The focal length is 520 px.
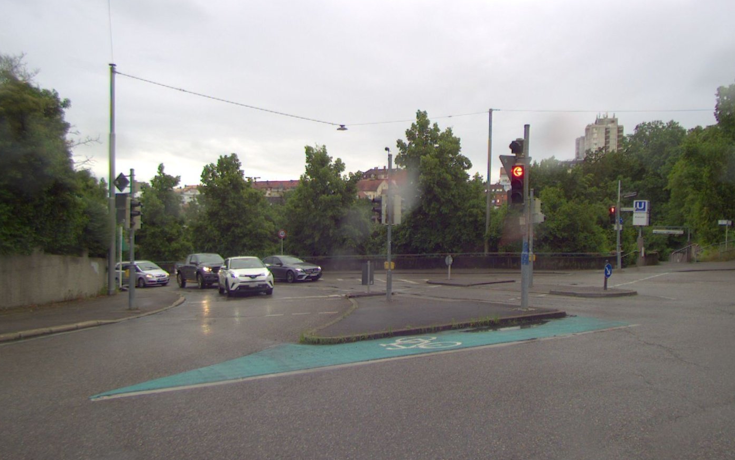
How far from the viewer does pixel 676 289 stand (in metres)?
15.4

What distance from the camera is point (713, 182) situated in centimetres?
3168

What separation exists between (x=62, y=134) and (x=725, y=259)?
2920cm

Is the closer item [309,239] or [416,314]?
[416,314]

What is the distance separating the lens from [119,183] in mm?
15389

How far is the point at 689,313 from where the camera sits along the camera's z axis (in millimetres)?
10695

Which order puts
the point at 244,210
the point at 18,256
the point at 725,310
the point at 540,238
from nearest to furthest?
1. the point at 725,310
2. the point at 18,256
3. the point at 540,238
4. the point at 244,210

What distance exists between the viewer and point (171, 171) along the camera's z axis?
5031cm

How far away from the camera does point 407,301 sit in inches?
520

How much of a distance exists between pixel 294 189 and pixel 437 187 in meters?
13.1

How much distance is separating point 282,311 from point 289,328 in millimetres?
3108

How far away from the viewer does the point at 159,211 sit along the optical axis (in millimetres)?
48278

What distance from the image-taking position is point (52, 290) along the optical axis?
53.1 feet

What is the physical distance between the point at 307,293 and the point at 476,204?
18.1m

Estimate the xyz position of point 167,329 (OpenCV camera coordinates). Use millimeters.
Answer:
(-3928, 1873, 10131)

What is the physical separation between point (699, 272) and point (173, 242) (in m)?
41.0

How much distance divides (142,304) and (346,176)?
26476 mm

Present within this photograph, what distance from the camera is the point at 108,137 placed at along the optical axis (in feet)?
67.8

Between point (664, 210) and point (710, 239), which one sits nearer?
point (710, 239)

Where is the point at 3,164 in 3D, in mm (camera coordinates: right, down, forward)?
(-9279, -1614, 13192)

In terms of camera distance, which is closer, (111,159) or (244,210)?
(111,159)

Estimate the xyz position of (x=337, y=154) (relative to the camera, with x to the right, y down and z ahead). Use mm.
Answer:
(-2346, -5732, 41192)

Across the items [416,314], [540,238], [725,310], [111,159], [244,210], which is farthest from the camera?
[244,210]
